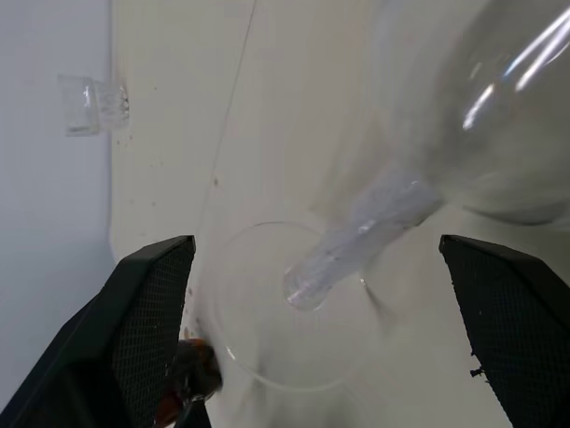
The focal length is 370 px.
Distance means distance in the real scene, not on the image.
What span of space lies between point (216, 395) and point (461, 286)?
339 millimetres

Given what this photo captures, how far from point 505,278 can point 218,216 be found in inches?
10.15

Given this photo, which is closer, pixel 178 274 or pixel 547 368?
pixel 547 368

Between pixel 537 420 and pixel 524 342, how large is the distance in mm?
13

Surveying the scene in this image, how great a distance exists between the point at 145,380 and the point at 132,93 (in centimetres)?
49.2

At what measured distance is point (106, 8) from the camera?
53.0cm

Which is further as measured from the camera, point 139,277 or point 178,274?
point 178,274

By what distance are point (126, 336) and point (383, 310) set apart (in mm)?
126

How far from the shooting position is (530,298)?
6.8cm

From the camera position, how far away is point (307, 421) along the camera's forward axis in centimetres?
23.7

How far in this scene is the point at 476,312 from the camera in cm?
8.6

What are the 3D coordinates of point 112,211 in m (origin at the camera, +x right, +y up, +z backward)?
(-0.342, 0.006, -0.718)

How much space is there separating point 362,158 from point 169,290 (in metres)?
0.107

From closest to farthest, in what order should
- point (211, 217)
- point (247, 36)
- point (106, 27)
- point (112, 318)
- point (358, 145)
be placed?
point (112, 318), point (358, 145), point (247, 36), point (211, 217), point (106, 27)

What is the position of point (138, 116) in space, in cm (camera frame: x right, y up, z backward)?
(-19.2, 12.8, -47.4)

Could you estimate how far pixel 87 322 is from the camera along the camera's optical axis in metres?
0.060

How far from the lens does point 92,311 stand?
0.062 meters

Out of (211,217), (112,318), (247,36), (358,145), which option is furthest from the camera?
(211,217)

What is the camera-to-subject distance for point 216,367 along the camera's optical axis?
34.8 cm

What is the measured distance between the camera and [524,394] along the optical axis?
0.230 ft

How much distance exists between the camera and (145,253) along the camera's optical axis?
0.269ft

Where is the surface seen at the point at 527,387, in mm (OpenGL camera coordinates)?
(45, -32, -69)

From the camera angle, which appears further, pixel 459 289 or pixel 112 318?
pixel 459 289
